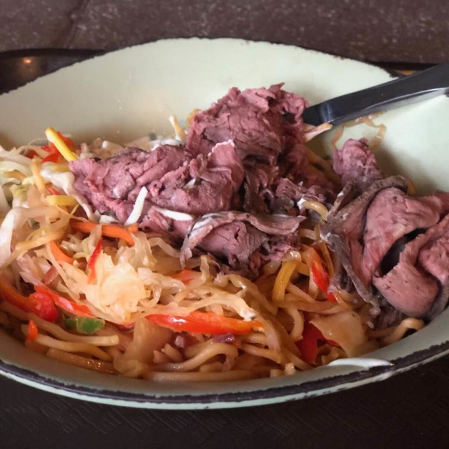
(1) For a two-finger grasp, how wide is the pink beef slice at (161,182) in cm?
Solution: Approx. 3.9 cm
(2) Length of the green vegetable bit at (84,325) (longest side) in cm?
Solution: Approx. 1.7 cm
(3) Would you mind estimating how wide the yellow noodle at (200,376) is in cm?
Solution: Approx. 0.4 cm
